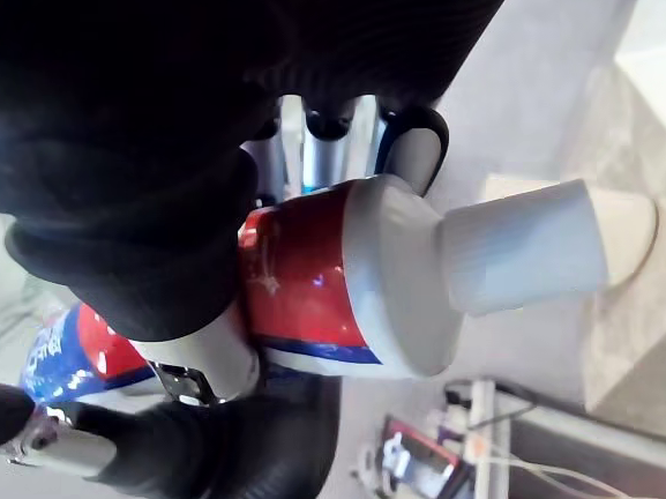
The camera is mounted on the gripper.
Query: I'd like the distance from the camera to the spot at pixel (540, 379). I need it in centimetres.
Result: 86.1 cm.
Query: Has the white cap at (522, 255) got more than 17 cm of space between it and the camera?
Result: Nope.
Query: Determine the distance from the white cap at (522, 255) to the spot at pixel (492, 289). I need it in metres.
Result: 0.010 m.
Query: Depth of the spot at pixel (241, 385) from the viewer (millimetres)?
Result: 92 mm.
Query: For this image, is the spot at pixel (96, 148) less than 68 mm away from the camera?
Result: Yep.
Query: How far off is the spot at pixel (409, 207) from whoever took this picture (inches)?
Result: 3.3 in.
